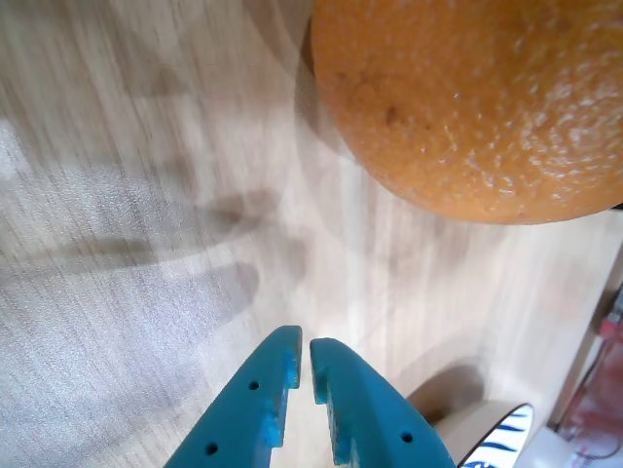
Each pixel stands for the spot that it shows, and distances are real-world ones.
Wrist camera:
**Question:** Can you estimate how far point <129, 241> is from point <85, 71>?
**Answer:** Estimated: 47 mm.

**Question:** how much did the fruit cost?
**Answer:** Can't tell the fruit's price from a photo.

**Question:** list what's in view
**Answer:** orange fruit, blue gripper jaws, wood-grain surface, white item with blue stripes, blurry reddish thing

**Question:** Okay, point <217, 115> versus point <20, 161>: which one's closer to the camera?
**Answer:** Pretty sure it's point <20, 161>.

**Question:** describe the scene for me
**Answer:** A pale wood-grain surface fills most of the view, with a large orange fruit at the top right and blue gripper jaws coming up from the bottom. A white item with dark blue stripes is partly visible at the lower right, and soft shadows fall across the left side. Something reddish and blurry shows at the right edge.

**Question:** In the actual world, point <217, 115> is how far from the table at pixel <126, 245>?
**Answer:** 50 mm or so.

